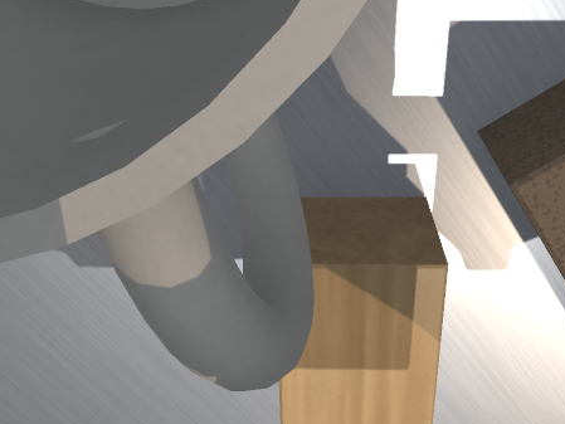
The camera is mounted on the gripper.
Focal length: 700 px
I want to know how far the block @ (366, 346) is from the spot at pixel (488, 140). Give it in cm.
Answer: About 4.3 centimetres.
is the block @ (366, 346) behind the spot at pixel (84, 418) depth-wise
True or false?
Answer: False.
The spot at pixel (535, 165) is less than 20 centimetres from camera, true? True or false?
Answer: True.
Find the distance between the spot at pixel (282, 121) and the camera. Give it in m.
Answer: About 0.136 metres.
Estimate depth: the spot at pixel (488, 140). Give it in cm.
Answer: About 12.8 centimetres.
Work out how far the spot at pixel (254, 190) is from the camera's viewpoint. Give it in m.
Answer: About 0.105 metres.
